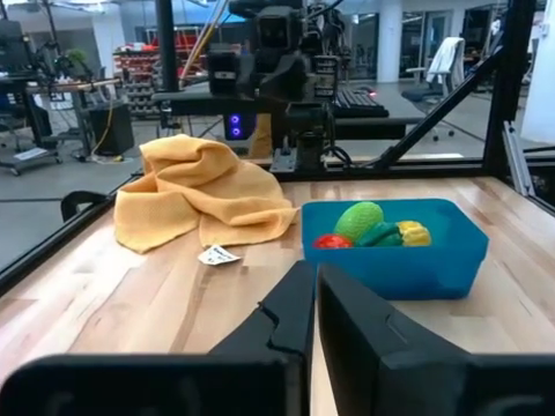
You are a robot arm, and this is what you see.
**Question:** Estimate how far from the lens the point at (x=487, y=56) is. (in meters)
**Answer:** 0.704

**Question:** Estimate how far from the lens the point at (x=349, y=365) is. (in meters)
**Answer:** 0.072

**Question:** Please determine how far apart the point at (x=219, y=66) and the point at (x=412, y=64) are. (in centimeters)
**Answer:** 421.8

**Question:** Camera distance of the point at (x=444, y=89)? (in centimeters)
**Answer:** 358.5

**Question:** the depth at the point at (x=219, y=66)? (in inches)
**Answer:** 20.2

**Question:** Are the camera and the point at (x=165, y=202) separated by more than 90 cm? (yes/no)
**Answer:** no

